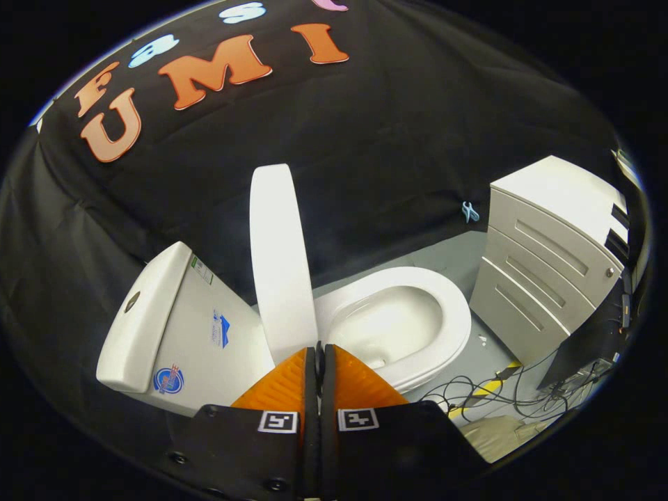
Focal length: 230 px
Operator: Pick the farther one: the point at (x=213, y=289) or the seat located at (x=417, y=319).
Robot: The seat located at (x=417, y=319)
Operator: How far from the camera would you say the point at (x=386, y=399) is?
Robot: 3.0in
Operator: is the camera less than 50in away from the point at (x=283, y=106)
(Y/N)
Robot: Y
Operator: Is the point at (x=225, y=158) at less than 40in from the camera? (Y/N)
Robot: Y
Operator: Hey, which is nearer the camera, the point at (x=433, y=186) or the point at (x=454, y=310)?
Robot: The point at (x=454, y=310)
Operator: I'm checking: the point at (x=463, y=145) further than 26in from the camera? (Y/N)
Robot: Y
